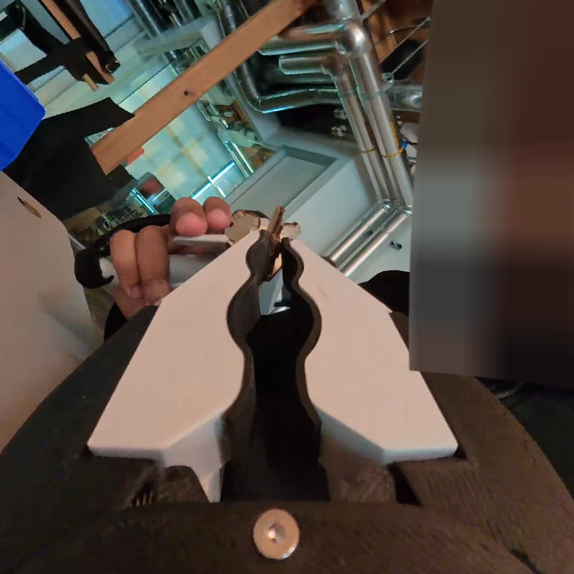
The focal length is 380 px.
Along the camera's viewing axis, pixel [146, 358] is 3.2 inches out.
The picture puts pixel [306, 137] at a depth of 161.5 inches.
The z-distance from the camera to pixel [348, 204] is 142.4 inches.
